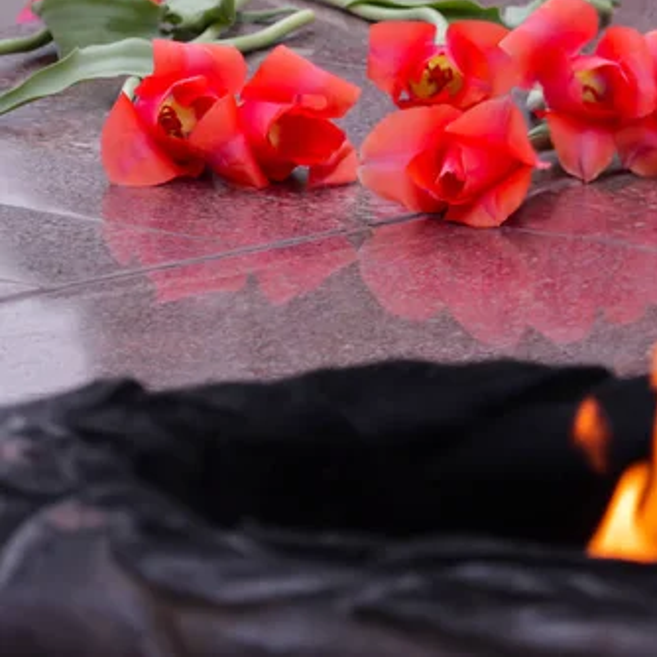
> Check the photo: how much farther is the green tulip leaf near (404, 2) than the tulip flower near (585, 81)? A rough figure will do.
0.4 metres
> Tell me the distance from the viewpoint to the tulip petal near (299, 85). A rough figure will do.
1.4 metres
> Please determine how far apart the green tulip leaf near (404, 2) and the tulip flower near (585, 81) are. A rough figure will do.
0.4 metres
